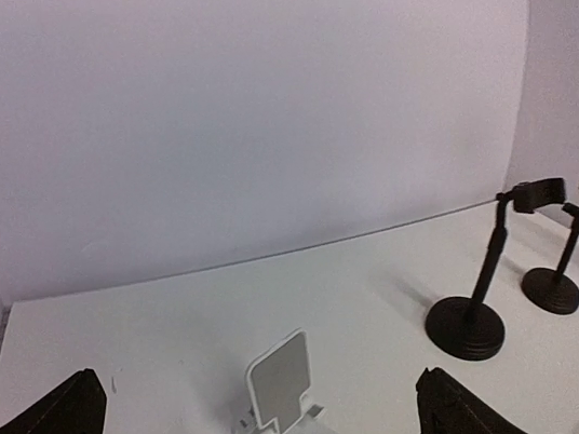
Which object, the spot at pixel (39,153) or the spot at pixel (535,225), has more distance to the camera?
The spot at pixel (535,225).
The spot at pixel (384,350) — depth? Round it.
42 cm.
What is the depth value of the spot at pixel (301,32)? Round it.
49 cm.
